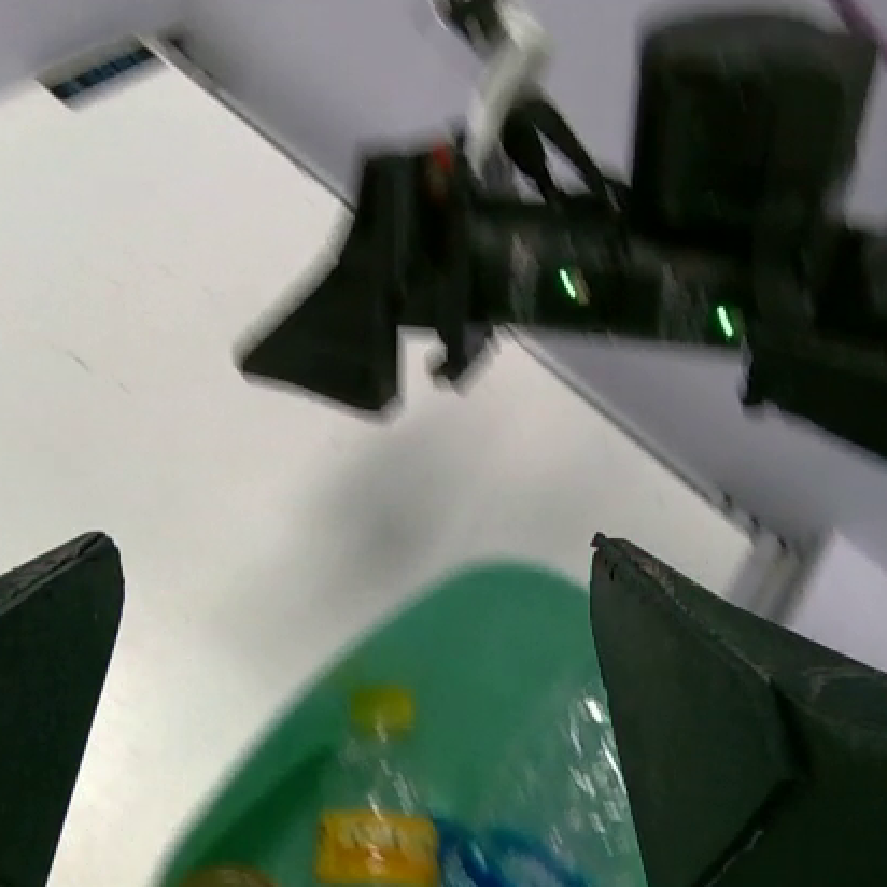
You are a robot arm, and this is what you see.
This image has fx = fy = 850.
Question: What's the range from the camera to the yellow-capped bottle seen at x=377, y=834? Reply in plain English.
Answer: It's 37.4 cm away.

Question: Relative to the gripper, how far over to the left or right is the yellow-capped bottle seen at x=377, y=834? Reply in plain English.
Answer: Maybe 0.3 cm to the right.

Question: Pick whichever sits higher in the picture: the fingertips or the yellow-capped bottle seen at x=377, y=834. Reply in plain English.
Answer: In the picture, the fingertips appear higher than the yellow-capped bottle seen at x=377, y=834.

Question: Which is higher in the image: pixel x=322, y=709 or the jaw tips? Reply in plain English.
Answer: In the image, the jaw tips appear higher than pixel x=322, y=709.

